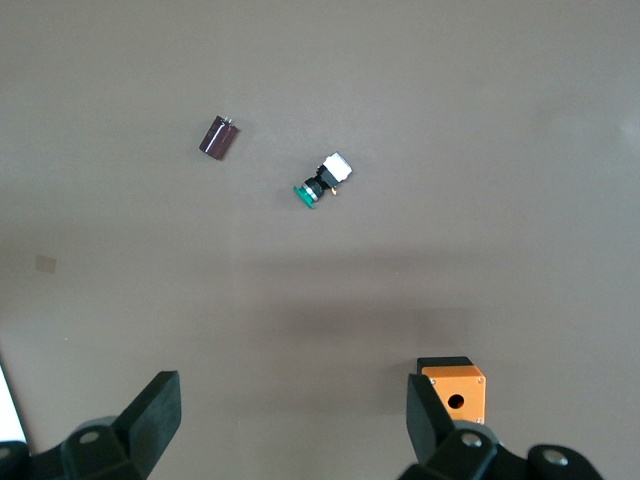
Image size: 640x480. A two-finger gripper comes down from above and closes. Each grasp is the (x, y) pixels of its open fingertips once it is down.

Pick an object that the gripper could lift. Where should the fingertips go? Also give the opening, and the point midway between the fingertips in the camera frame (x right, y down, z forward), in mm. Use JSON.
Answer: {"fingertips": [[310, 166], [340, 200]], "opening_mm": 62, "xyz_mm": [4, -80, 530]}

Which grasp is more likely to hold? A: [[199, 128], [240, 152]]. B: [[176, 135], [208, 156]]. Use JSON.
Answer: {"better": "A", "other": "finger_hits_object"}

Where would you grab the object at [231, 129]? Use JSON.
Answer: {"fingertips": [[204, 128], [236, 149]]}

